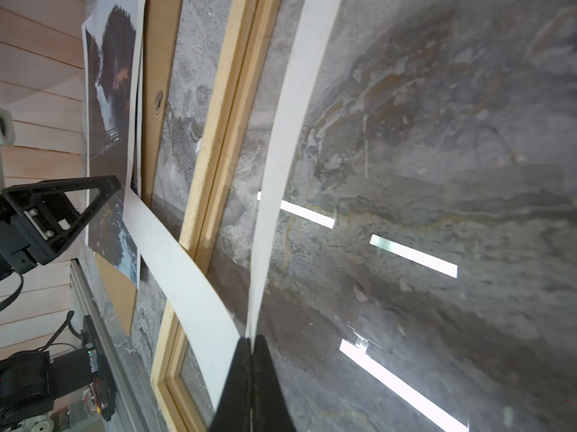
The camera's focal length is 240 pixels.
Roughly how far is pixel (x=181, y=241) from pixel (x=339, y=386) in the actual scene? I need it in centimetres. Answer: roughly 13.4 cm
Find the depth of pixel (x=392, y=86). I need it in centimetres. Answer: roughly 10.8 cm
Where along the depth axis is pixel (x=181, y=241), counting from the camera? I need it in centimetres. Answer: roughly 17.8 cm
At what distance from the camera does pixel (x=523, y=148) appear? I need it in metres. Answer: roughly 0.088 m
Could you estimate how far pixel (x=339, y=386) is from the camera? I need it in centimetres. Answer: roughly 12.7 cm
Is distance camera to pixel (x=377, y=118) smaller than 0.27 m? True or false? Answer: true
